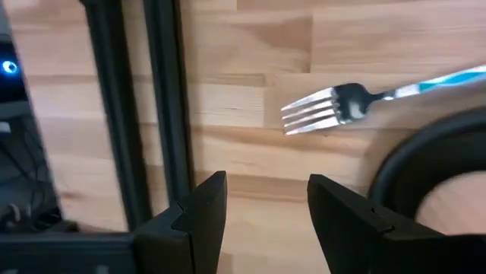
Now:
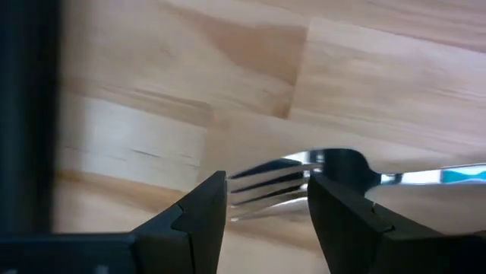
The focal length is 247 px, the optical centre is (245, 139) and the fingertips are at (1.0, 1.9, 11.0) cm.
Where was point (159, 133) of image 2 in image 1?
[239, 96]
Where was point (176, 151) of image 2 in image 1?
[250, 104]
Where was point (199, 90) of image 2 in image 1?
[256, 66]
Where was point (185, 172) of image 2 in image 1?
[257, 115]
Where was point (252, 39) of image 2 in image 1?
[281, 30]
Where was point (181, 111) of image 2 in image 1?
[248, 81]
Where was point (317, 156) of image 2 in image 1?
[331, 91]
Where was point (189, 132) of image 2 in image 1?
[255, 92]
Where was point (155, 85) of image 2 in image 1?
[232, 69]
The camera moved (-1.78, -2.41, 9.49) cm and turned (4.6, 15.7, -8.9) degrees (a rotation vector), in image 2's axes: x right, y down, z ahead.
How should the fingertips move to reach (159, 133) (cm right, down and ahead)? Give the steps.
In image 1: (239, 96)
Lens distortion: small
Without the rotation = (239, 96) rotated by (-4.6, -15.7, 8.9) degrees = (175, 109)
Parallax in y = 109 - 133 = -24 px
Pixels from centre = 109 - 139 = -30 px
Depth = (focal length * move down - pixels from centre * move ahead) / parallax = (247 * (-2.41) - (-30) * 9.49) / (-24) = (-595.27 - (-284.7)) / (-24) = -310.57 / (-24) = 12.9 cm
Right of the camera = (x - centre x) * depth / focal length = (159 - 245) * 12.9 / 247 = -4.5 cm
Down from the camera = (y - centre y) * depth / focal length = (133 - 139) * 12.9 / 247 = -0.3 cm
From the fingertips = (right, down, depth) - fingertips = (-4.5, -0.3, 12.9) - (1.0, 1.9, 11.0) = (-5.5, -2.2, 1.9) cm
Would the fingertips close on that exact spot? no
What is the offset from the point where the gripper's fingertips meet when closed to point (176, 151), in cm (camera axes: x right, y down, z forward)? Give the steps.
In image 1: (250, 104)
Lens distortion: small
Without the rotation = (250, 104) rotated by (-4.6, -15.7, 8.9) degrees = (185, 119)
Parallax in y = 119 - 151 = -32 px
Pixels from centre = 119 - 139 = -20 px
Depth = (focal length * move down - pixels from centre * move ahead) / parallax = (247 * (-2.41) - (-20) * 9.49) / (-32) = (-595.27 - (-189.8)) / (-32) = -405.47 / (-32) = 12.7 cm
Right of the camera = (x - centre x) * depth / focal length = (176 - 245) * 12.7 / 247 = -3.5 cm
Down from the camera = (y - centre y) * depth / focal length = (151 - 139) * 12.7 / 247 = 0.6 cm
From the fingertips = (right, down, depth) - fingertips = (-3.5, 0.6, 12.7) - (1.0, 1.9, 11.0) = (-4.5, -1.3, 1.7) cm
Would the fingertips close on that exact spot? no
